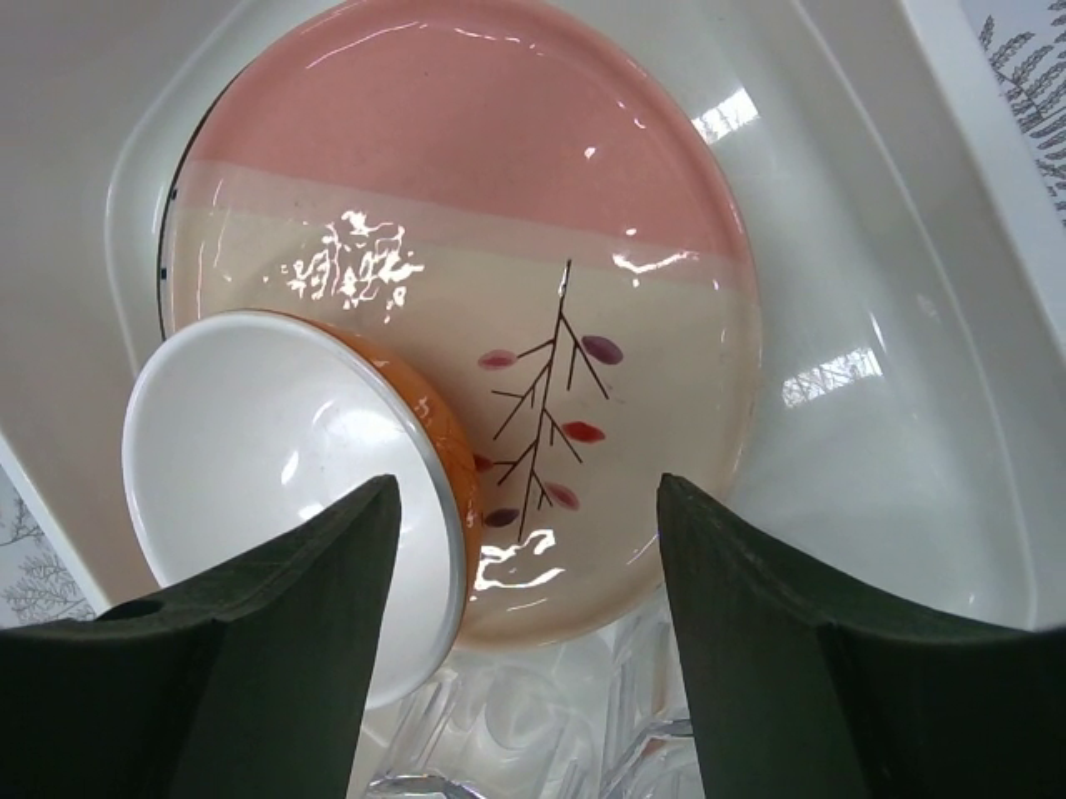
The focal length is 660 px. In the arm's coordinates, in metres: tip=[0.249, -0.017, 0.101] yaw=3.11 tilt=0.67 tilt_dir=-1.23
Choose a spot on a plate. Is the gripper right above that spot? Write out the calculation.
Plate: pixel (457, 182)
Where the gripper would land: (579, 427)
Error right in the image ≈ -0.039 m
Error up in the image ≈ 0.072 m
Image right, in the arm's axes = (cos(yaw), sin(yaw)) = (cos(3.11), sin(3.11)) = (-1.000, 0.032)
Image up, in the arm's axes = (-sin(yaw), cos(yaw)) = (-0.032, -1.000)
Move = error right * image right + error up * image up = -0.039 * (-1.000, 0.032) + 0.072 * (-0.032, -1.000) = (0.037, -0.073) m
Target = tip + move = (0.249, -0.017) + (0.037, -0.073) = (0.286, -0.090) m
Length of the move = sqrt(0.037^2 + (-0.073)^2) = 0.082 m
Lined up (within 0.02 m)? 0.082 >= 0.02, so no
